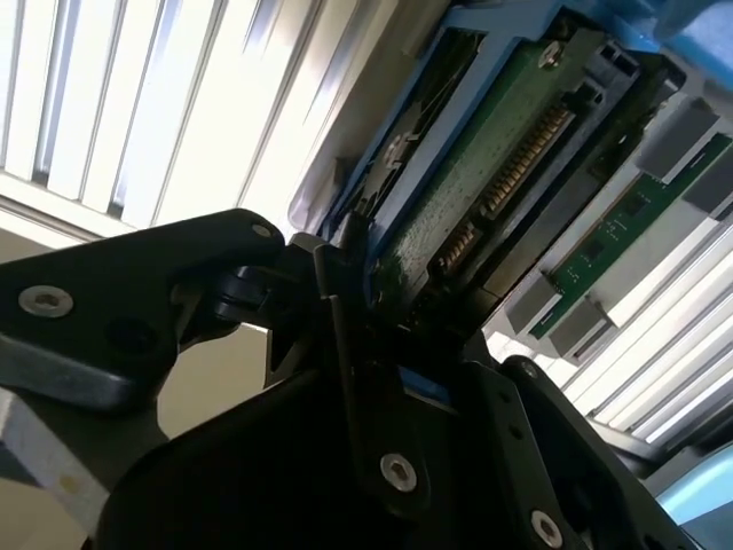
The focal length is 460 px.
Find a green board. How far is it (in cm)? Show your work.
Position in the image: (649, 197)
Edges: (607, 213), (633, 240)
Span in the image = sqrt((633 - 607)^2 + (240 - 213)^2) = 37 px
Real span ≈ 2.0 cm
Distance = focal length * real span / span in the image = 460 * 2.0 / 37 = 24.9 cm
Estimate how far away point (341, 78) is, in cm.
22.1
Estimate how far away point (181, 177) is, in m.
0.25
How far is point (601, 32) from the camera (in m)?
0.08
